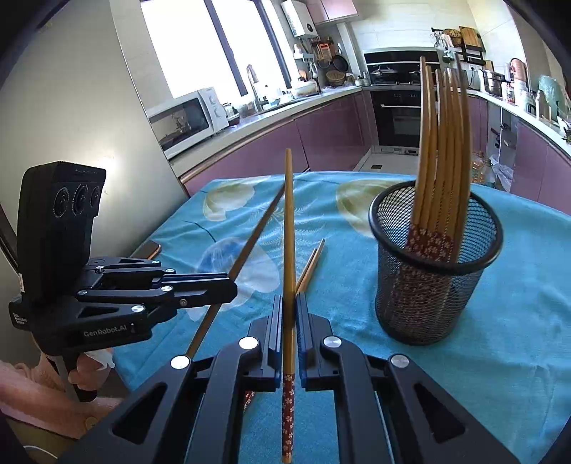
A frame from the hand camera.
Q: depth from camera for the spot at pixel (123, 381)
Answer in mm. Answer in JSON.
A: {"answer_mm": 172}
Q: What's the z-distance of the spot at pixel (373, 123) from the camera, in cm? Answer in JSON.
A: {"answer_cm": 192.8}
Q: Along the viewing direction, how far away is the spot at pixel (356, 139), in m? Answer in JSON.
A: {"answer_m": 1.823}
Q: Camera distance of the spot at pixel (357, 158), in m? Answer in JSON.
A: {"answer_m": 1.886}
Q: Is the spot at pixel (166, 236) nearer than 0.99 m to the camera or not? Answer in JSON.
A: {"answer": true}
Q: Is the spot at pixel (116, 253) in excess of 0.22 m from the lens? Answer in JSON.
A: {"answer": true}
